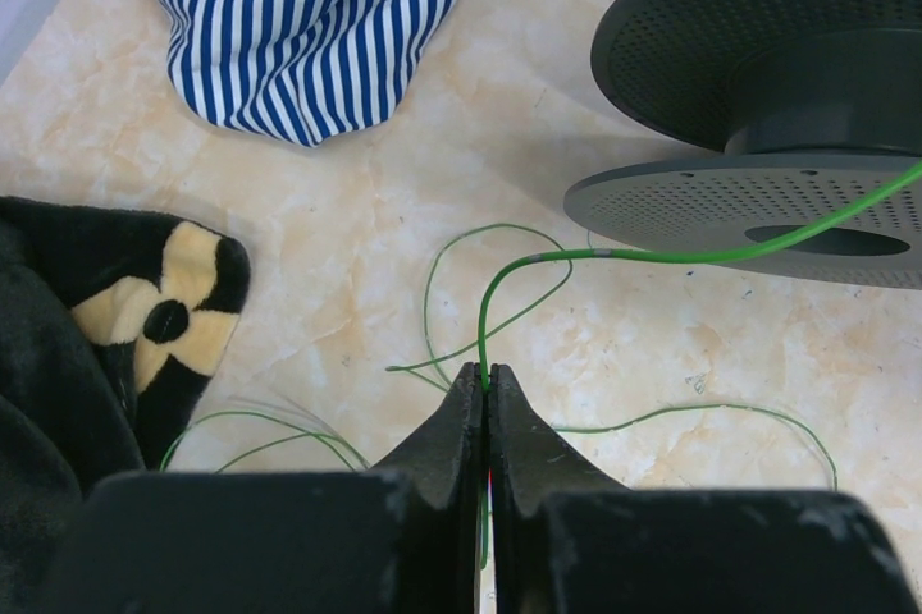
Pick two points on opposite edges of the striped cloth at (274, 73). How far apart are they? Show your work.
True size ≈ 12.9 cm
Edges: (169, 73), (412, 73)
Size in pixels = 412 - 169 = 243 px
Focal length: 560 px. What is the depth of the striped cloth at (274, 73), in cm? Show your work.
Depth = focal length · true size / size in pixels = 560 · 12.9 / 243 = 29.7 cm
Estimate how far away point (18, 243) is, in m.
0.289
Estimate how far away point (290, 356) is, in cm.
31.9
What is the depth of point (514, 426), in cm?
9.8
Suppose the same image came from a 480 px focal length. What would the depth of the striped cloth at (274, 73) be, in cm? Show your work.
Depth = focal length · true size / size in pixels = 480 · 12.9 / 243 = 25.5 cm
